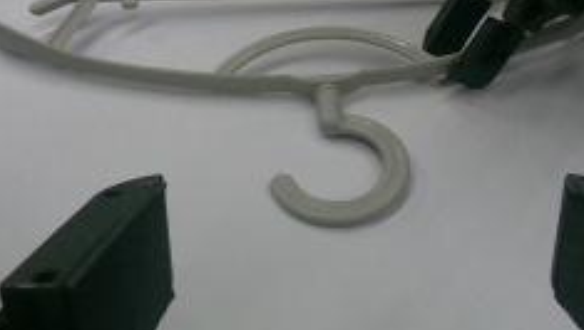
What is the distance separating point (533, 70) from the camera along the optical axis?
301mm

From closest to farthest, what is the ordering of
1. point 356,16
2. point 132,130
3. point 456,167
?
point 456,167 → point 132,130 → point 356,16

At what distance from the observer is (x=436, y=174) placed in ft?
0.813

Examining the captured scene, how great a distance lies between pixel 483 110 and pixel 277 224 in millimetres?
129

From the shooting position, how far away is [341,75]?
285mm

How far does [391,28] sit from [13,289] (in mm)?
303

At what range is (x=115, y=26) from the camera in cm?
35.2

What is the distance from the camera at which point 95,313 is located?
0.240 ft

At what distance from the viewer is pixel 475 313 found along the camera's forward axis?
198mm

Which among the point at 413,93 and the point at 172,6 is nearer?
the point at 413,93

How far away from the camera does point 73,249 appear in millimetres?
75

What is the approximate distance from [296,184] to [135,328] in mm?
165

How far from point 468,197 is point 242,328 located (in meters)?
0.114

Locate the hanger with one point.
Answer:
(341, 214)

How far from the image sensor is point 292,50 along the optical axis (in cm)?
32.4

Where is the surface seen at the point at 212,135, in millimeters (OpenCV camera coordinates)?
(-39, -15, 274)

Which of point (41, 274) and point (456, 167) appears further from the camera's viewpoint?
point (456, 167)

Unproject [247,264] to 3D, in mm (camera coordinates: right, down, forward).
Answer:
(-18, 40, 219)
